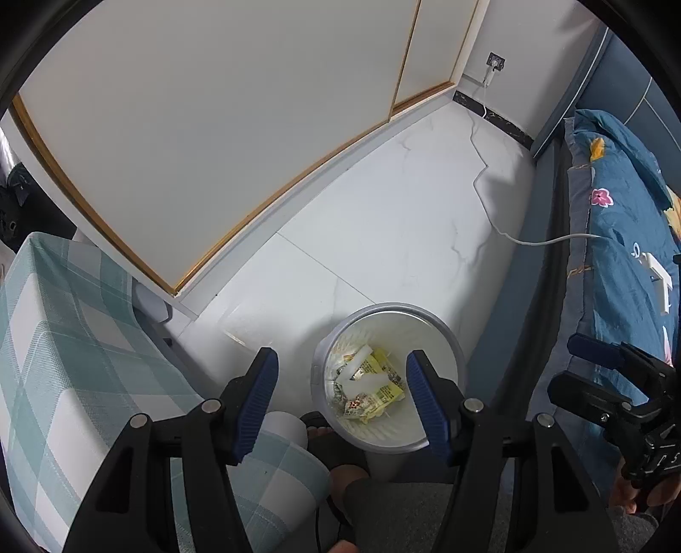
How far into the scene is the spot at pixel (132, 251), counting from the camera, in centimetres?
28.3 centimetres.
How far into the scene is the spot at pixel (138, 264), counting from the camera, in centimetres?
30.8 centimetres.
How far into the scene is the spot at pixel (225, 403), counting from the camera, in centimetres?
7.5 centimetres.
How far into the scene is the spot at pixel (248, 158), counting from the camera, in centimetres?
38.4 centimetres.
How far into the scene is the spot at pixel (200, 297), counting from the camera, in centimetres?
51.0 centimetres.
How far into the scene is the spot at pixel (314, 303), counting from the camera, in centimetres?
57.8 centimetres.
